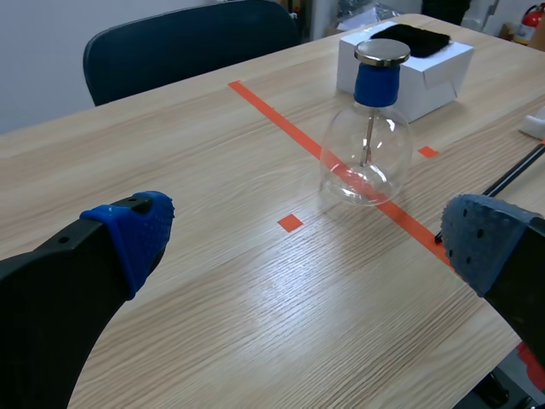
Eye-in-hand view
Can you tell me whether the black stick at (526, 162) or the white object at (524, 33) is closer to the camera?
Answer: the black stick
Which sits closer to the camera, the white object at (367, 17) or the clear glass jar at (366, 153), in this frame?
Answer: the clear glass jar
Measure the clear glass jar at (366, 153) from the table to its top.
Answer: 0.155m
